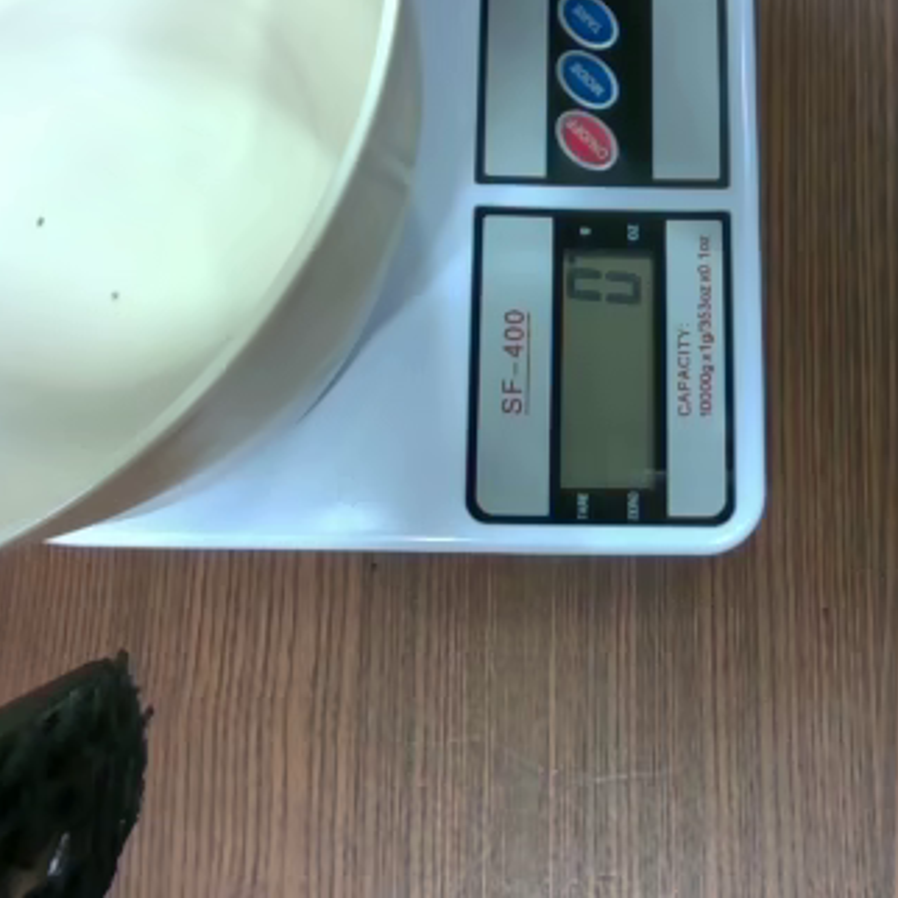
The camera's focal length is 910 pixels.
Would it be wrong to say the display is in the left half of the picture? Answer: Yes.
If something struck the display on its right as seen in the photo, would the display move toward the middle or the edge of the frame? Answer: The middle.
